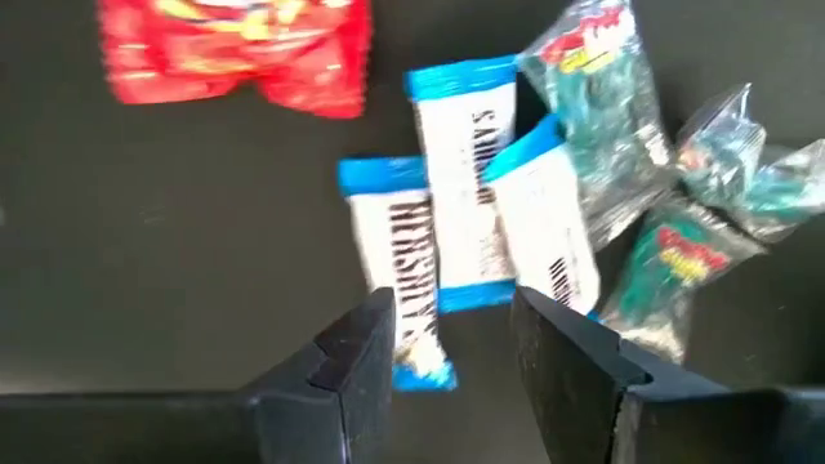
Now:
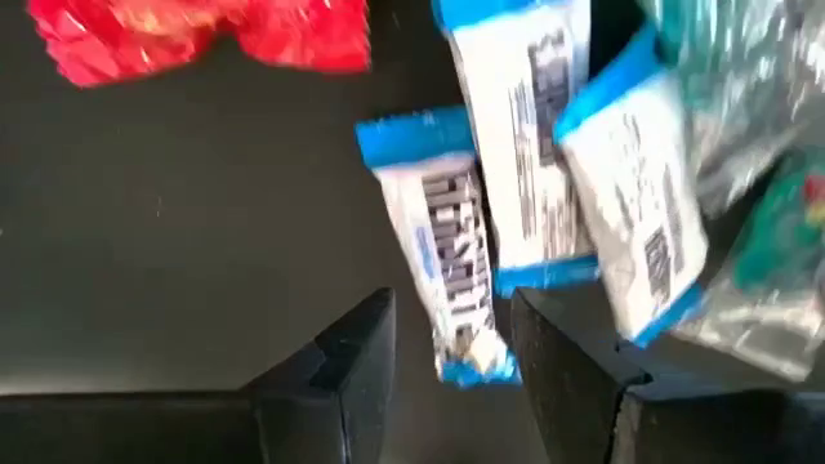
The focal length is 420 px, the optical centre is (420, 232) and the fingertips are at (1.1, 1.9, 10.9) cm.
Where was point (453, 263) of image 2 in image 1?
[405, 275]
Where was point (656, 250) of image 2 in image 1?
[559, 275]
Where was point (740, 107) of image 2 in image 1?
[611, 174]
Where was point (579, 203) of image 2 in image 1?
[504, 235]
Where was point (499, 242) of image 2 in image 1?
[442, 264]
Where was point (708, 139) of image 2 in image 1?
[592, 194]
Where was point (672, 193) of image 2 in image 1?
[570, 234]
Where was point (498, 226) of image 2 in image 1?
[442, 250]
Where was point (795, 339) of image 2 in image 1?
[665, 356]
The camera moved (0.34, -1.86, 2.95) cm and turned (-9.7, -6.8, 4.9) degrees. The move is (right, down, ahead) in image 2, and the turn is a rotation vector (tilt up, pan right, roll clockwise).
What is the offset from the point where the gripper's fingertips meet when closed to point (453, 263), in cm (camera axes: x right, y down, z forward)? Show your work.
In image 1: (405, 275)
Lens distortion: small
With the camera's turn undone = (405, 275) rotated by (9.7, 6.8, -4.9) degrees = (456, 203)
Shift in y = 203 - 263 = -60 px
Pixels from centre = 203 - 232 = -29 px
Depth = (focal length · move down - pixels from centre · move ahead) / shift = (420 · (-1.86) - (-29) · 2.95) / (-60) = (-781.2 - (-85.55)) / (-60) = -695.65 / (-60) = 11.6 cm
Right of the camera = (x - centre x) · depth / focal length = (453 - 420) · 11.6 / 420 = 0.9 cm
Down from the camera = (y - centre y) · depth / focal length = (263 - 232) · 11.6 / 420 = 0.9 cm
From the fingertips = (right, down, depth) - fingertips = (0.9, 0.9, 11.6) - (1.1, 1.9, 10.9) = (-0.2, -1.0, 0.7) cm
Between the fingers? maybe
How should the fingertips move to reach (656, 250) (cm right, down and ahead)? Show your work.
In image 1: (559, 275)
Lens distortion: small
With the camera's turn undone = (559, 275) rotated by (9.7, 6.8, -4.9) degrees = (617, 189)
Shift in y = 189 - 250 = -61 px
Pixels from centre = 189 - 232 = -43 px
Depth = (focal length · move down - pixels from centre · move ahead) / shift = (420 · (-1.86) - (-43) · 2.95) / (-61) = (-781.2 - (-126.85)) / (-61) = -654.35 / (-61) = 10.7 cm
Right of the camera = (x - centre x) · depth / focal length = (656 - 420) · 10.7 / 420 = 6.0 cm
Down from the camera = (y - centre y) · depth / focal length = (250 - 232) · 10.7 / 420 = 0.5 cm
From the fingertips = (right, down, depth) - fingertips = (6.0, 0.5, 10.7) - (1.1, 1.9, 10.9) = (4.9, -1.4, -0.2) cm
Between the fingers? maybe
